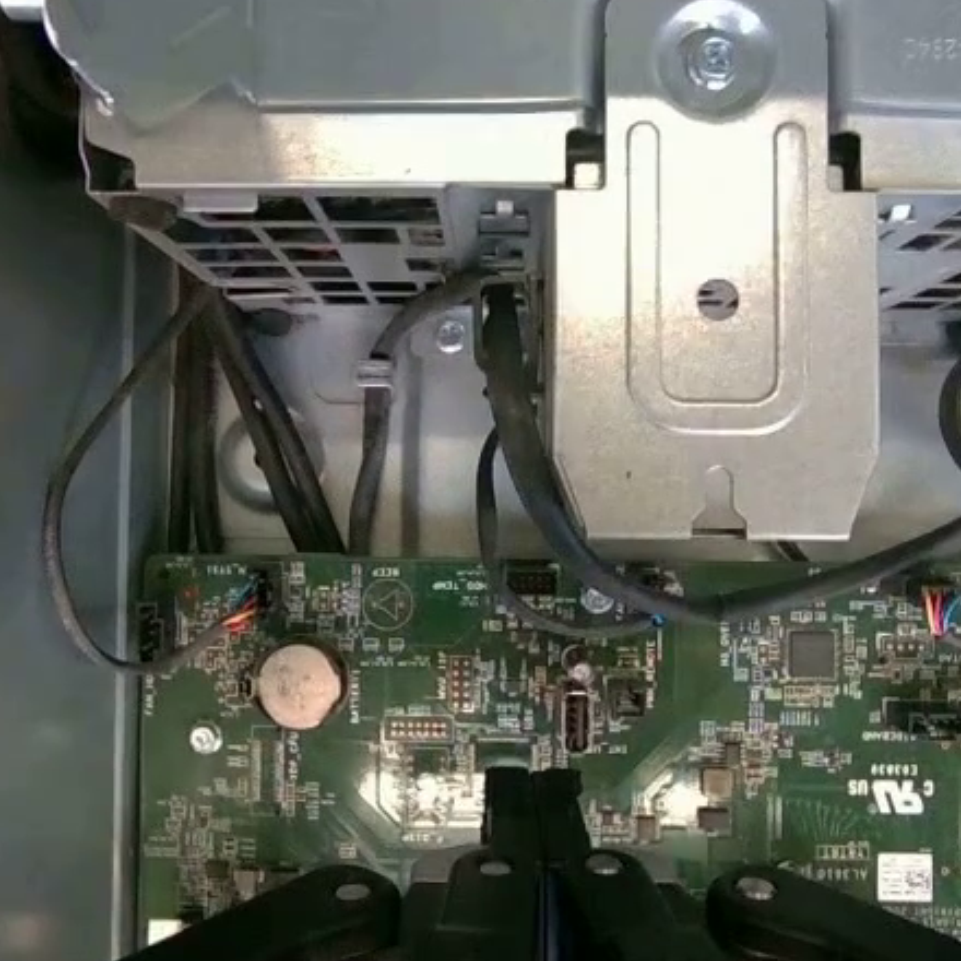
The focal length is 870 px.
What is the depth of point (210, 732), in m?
0.21
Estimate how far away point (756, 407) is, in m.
0.13
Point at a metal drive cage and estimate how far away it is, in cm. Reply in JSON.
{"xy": [710, 260], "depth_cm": 12.9}
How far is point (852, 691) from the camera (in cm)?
20.7
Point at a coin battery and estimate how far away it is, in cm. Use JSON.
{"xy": [302, 686], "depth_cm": 20.3}
